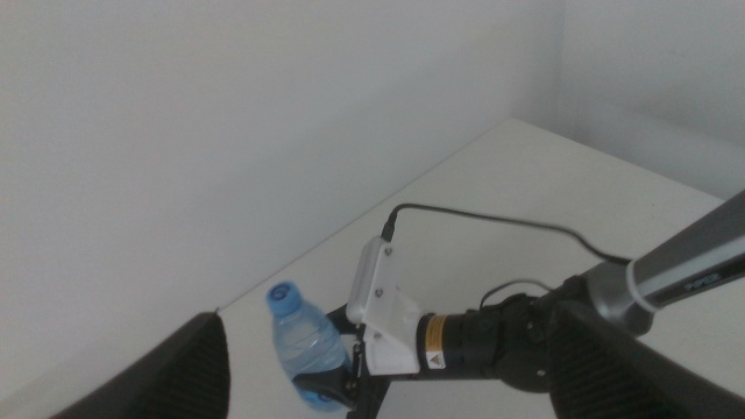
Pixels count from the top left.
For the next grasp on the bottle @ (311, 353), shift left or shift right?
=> Aligning the TCP with the bottle @ (311, 353) requires a shift to the left.
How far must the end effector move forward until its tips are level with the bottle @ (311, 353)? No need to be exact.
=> The gripper's remaining advance to be level with the bottle @ (311, 353) is 0.29 m.
